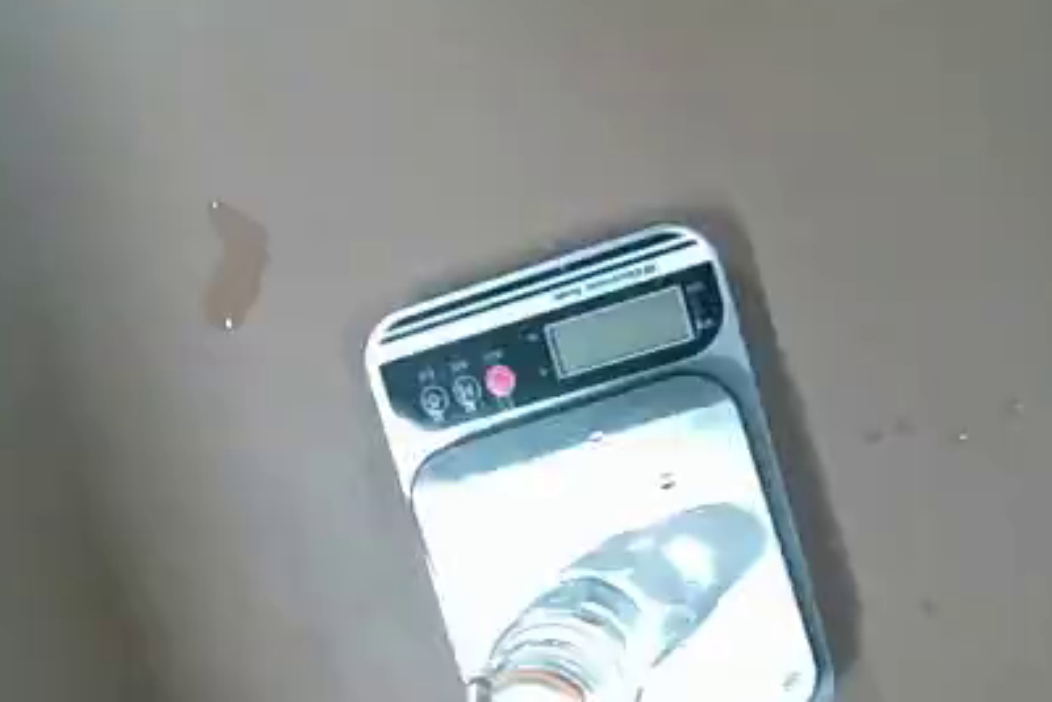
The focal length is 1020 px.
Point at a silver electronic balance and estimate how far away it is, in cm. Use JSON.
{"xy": [566, 400], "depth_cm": 40.2}
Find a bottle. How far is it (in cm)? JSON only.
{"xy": [556, 690], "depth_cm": 30.4}
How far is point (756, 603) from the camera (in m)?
0.386
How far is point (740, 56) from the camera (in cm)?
38.3
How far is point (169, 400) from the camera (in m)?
0.462
